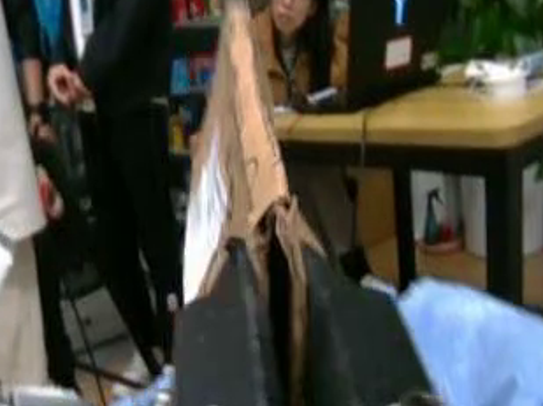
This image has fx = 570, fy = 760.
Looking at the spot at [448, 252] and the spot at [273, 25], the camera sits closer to the spot at [273, 25].
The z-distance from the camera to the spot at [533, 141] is one hundred fourteen centimetres.
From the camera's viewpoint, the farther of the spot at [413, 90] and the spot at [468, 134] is the spot at [413, 90].
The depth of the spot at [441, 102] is one hundred forty-seven centimetres.
